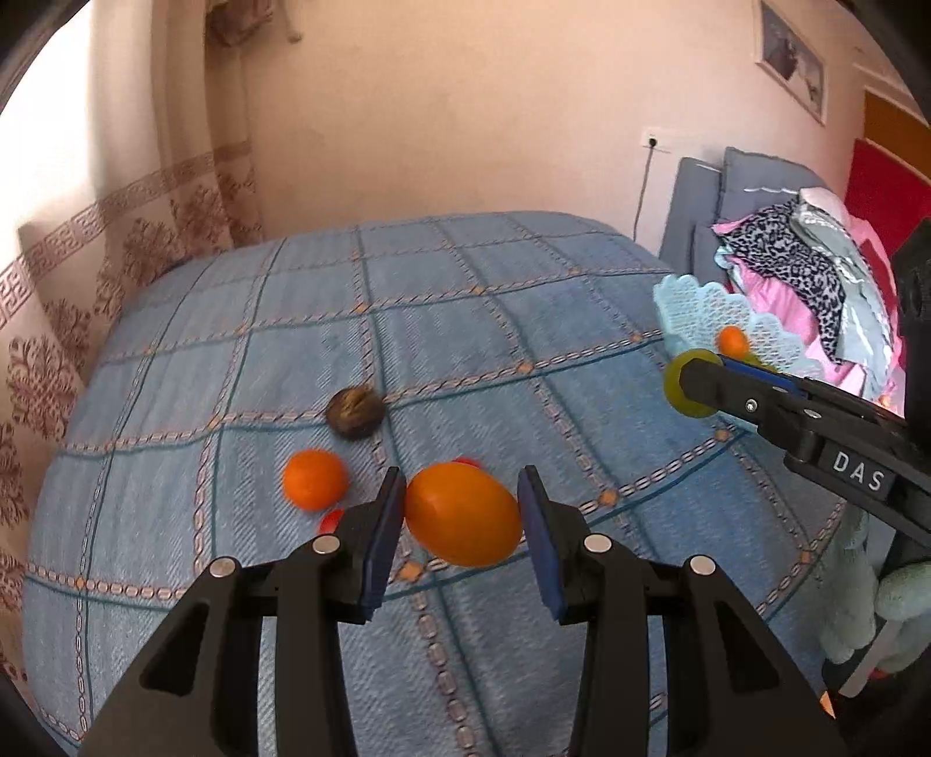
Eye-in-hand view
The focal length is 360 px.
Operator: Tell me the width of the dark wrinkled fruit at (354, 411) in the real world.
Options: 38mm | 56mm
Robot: 38mm
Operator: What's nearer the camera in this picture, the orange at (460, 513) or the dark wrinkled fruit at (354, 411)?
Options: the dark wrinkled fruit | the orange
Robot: the orange
